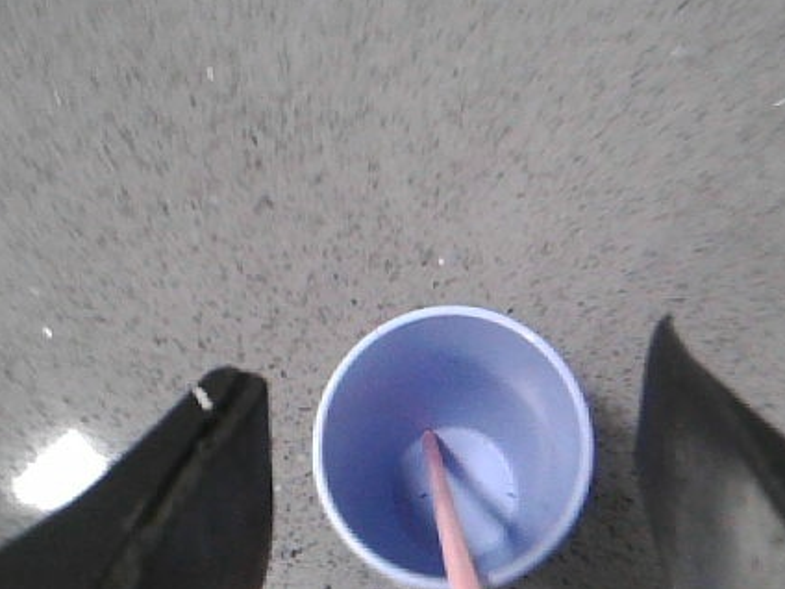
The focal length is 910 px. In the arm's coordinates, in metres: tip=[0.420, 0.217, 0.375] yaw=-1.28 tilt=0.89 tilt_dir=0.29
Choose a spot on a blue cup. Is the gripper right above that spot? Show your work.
Blue cup: at (458, 371)
Where the gripper would land: (455, 572)
Error right in the image: about 0.003 m
Error up in the image: about 0.068 m
Image right, in the arm's axes = (cos(yaw), sin(yaw)) = (cos(-1.28), sin(-1.28)) = (0.287, -0.958)
Image up, in the arm's axes = (-sin(yaw), cos(yaw)) = (0.958, 0.287)
Move = error right * image right + error up * image up = 0.003 * (0.287, -0.958) + 0.068 * (0.958, 0.287) = (0.066, 0.017) m
New position = tip + move = (0.420, 0.217) + (0.066, 0.017) = (0.486, 0.234) m
Distance to move = sqrt(0.066^2 + 0.017^2) = 0.068 m
Lined up (within 0.02 m)? 0.068 >= 0.02, so no
